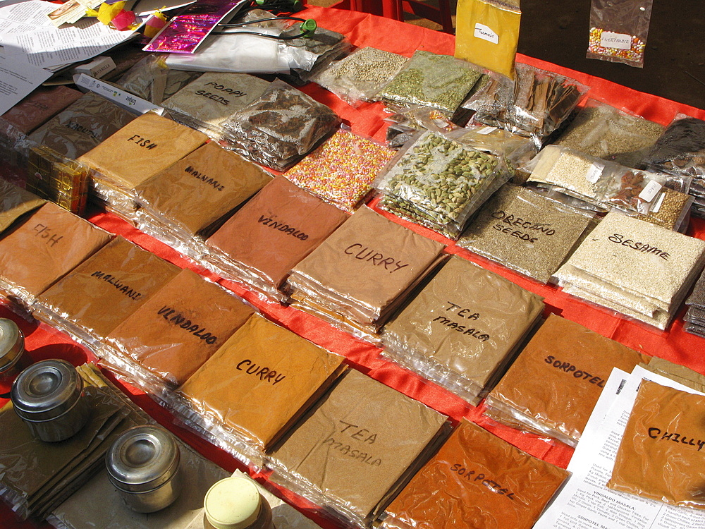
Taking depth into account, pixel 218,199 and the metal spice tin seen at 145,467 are 0.371m apart.
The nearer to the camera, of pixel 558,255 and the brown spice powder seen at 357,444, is the brown spice powder seen at 357,444.
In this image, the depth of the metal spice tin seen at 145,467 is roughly 0.829m.
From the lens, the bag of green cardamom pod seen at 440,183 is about 1.083m away.
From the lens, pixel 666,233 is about 1.030m away.
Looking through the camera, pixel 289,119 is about 1.189m away.
